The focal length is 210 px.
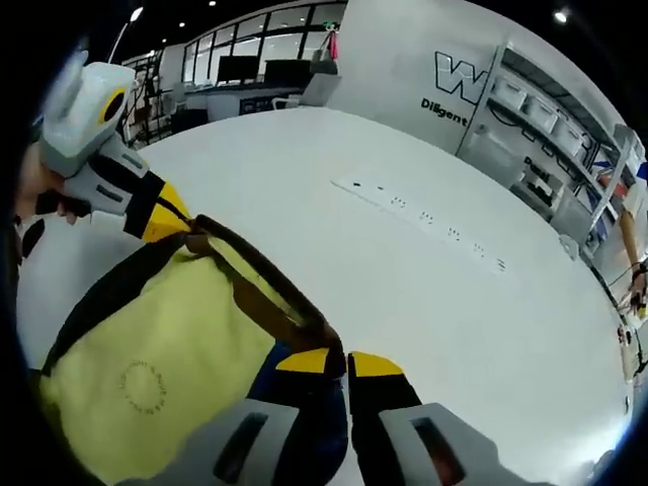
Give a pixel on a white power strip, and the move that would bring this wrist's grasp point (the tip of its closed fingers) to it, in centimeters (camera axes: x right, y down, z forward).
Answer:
[425,215], offset (10.6, -10.6, 13.3)

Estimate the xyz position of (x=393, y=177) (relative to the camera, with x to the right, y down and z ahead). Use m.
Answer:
(0.092, -0.123, 0.324)

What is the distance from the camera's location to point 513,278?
0.700 ft

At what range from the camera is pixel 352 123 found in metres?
0.599

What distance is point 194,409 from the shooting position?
73mm

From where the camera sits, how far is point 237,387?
3.48 inches

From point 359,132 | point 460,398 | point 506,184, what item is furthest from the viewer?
point 506,184

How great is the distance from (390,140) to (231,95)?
1.751 m

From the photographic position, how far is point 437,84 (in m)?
1.526

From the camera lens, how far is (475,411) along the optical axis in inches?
3.86

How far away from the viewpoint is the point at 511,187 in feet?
3.848

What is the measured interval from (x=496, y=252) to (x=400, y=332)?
0.220 metres

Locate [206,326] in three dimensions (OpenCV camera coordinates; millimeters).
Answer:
(-81, 45, 109)

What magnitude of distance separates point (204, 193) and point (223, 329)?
0.558 ft

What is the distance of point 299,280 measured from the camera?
15.4 centimetres

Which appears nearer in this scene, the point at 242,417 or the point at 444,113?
the point at 242,417

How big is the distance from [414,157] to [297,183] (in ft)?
1.124

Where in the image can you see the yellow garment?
(152, 375)

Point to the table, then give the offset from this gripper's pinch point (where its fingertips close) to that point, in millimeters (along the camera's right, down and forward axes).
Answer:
(425, 304), offset (62, -14, 34)
